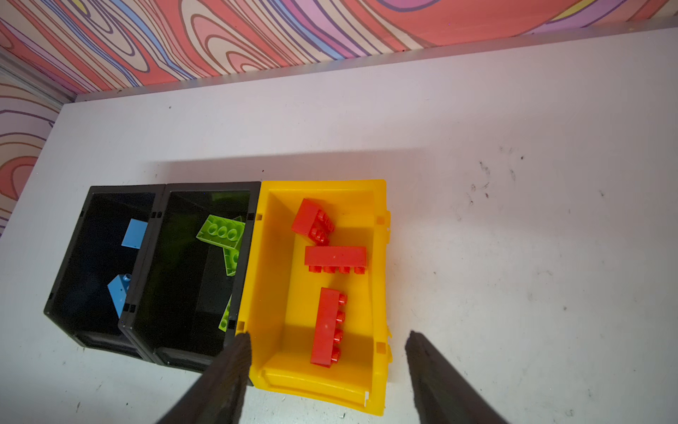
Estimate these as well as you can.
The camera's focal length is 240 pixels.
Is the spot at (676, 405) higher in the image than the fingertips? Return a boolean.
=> False
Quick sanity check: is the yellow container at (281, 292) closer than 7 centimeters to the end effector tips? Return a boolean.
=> False
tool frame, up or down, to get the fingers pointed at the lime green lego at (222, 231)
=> Down
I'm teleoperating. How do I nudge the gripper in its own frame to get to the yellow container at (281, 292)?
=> 4.5 centimeters to the left, 10.0 centimeters down, 13.0 centimeters forward
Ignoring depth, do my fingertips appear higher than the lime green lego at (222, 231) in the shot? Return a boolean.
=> False
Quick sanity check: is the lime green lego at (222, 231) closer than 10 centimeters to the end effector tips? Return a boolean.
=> False
